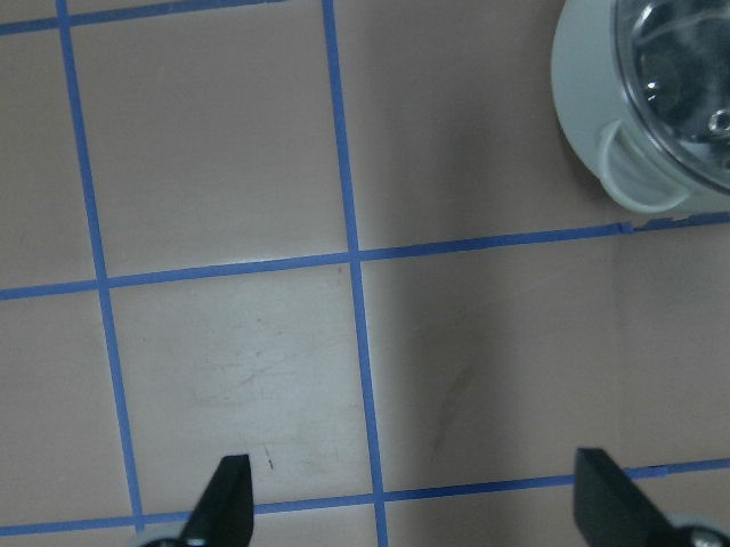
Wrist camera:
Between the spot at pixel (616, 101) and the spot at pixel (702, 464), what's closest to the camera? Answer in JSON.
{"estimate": "spot at pixel (616, 101)"}
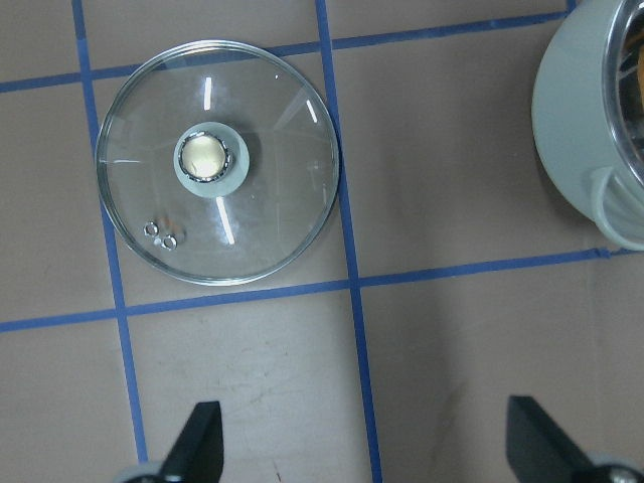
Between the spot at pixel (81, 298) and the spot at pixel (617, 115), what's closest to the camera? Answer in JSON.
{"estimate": "spot at pixel (617, 115)"}
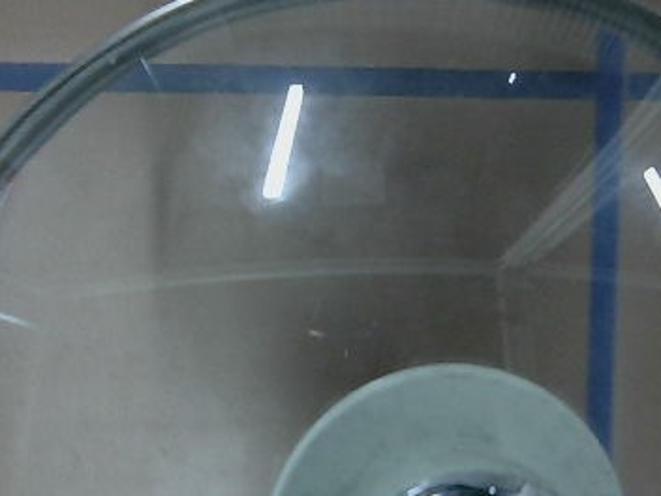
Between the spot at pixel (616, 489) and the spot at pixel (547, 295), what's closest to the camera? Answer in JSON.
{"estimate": "spot at pixel (616, 489)"}
